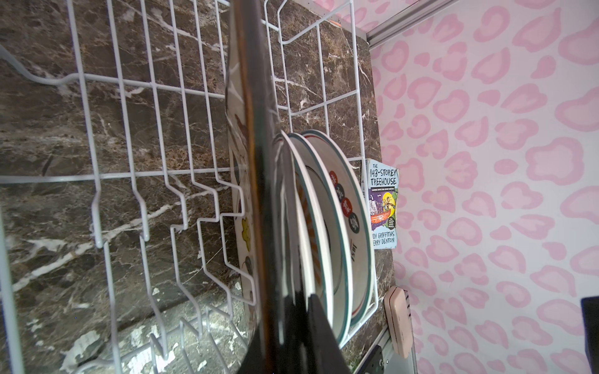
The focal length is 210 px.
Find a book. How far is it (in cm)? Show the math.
Pixel: (382, 203)
Edges: (381, 163), (385, 248)
Size in the image = √((385 − 381)² + (248 − 163)²) = 85 px
Physical size ≈ 19.9 cm
Depth = focal length × physical size / size in the image = 210 × 19.9 / 85 = 49.2 cm
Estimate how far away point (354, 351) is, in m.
0.461
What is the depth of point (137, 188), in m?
0.211
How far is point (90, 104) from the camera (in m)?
0.190
